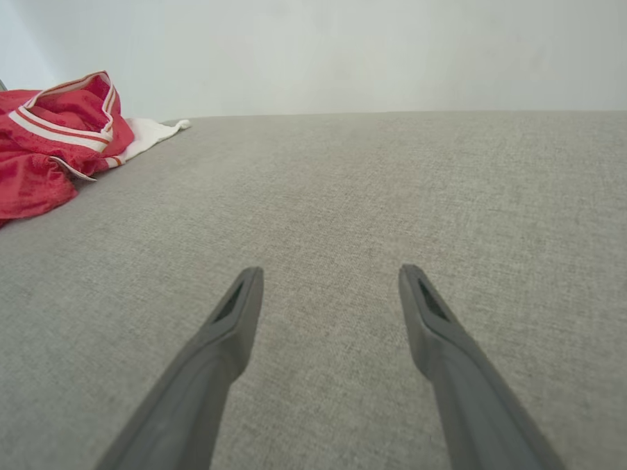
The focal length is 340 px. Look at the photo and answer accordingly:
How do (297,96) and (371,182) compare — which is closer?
(371,182)

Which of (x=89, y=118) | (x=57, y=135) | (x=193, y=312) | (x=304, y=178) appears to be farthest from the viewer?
(x=89, y=118)

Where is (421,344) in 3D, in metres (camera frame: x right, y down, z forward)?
(0.028, 0.028, 0.082)

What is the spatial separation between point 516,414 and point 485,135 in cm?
20.7

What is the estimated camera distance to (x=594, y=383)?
3.25 inches

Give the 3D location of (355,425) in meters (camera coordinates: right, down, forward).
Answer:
(0.012, 0.056, 0.094)

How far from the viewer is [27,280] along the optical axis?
21.6cm

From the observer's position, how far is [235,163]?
0.273 m

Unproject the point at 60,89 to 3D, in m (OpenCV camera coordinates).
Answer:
(-0.275, -0.157, 0.399)

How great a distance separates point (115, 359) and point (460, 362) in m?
0.137

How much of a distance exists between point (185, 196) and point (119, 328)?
111mm

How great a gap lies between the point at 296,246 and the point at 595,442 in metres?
0.131

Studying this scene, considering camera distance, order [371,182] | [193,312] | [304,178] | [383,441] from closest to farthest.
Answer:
[383,441] → [193,312] → [371,182] → [304,178]

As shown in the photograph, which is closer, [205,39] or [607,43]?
[607,43]

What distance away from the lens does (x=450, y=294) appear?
0.120 metres

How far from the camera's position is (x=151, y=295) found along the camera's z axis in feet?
0.547

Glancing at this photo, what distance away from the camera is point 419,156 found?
213 mm

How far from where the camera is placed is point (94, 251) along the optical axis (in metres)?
0.217

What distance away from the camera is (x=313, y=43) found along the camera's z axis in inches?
20.92

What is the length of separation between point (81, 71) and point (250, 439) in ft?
3.479

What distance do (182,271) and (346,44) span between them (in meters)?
0.453

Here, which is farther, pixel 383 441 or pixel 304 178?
pixel 304 178

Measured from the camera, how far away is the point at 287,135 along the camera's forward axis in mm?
303
